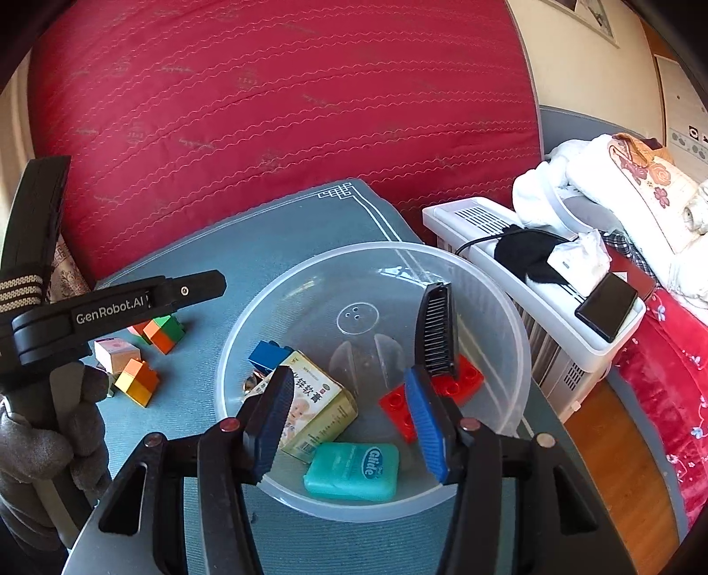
From where the picture was taken, the white heater seen at (553, 354) is about 14.3 inches away.
From where the picture was taken, the ointment box seen at (321, 400) is about 5.6 inches away.
From where the picture was taken, the red quilt seen at (266, 111) is about 20.0 inches away.
